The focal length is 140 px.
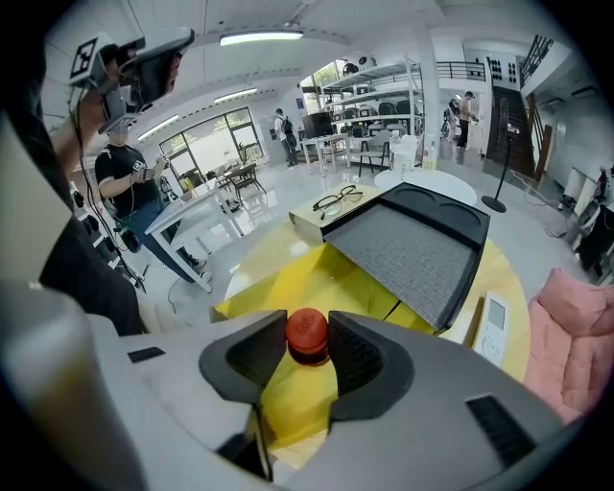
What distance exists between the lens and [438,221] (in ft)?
0.612

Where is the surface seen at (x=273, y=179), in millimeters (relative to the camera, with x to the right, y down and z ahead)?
(-930, -1778, 3894)

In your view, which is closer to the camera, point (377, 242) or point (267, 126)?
point (377, 242)

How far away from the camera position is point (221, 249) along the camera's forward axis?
1.994 meters

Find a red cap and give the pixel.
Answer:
[308, 332]

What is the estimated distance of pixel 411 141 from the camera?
0.593 meters

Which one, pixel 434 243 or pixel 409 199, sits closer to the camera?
pixel 434 243

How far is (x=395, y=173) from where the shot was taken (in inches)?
20.97

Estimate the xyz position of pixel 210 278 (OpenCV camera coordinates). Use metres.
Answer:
(-1.184, 0.442, 1.589)

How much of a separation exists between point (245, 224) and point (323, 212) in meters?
2.359

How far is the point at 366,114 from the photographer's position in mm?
2175

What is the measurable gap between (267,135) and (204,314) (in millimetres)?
6229

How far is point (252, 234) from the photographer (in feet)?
6.931

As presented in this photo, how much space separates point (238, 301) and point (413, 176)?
89.5cm

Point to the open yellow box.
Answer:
(287, 287)

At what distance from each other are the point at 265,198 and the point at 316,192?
1.167 meters

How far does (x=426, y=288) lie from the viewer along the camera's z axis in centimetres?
13.6

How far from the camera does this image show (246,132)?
474.7 cm

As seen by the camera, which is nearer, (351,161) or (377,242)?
(377,242)
